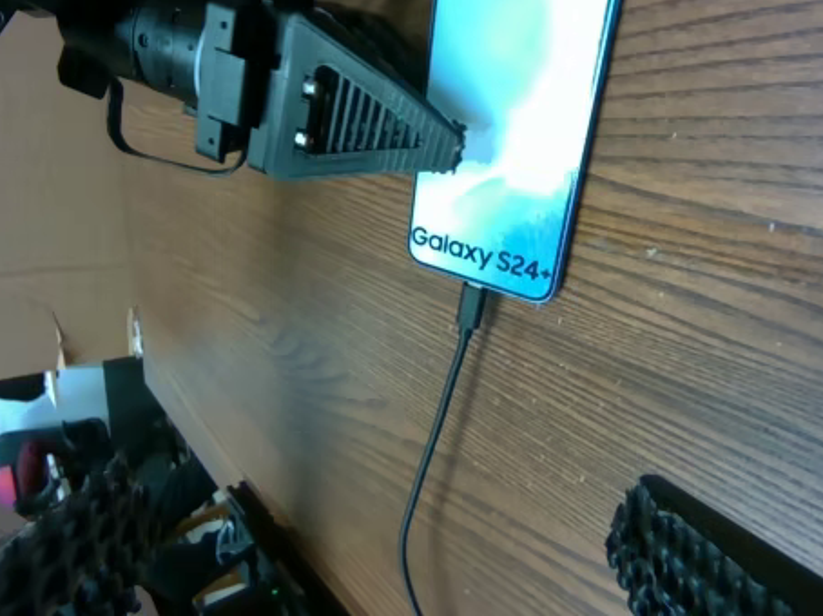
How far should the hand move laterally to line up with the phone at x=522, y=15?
Approximately 4.9 cm right.
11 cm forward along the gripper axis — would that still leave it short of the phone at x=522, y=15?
yes
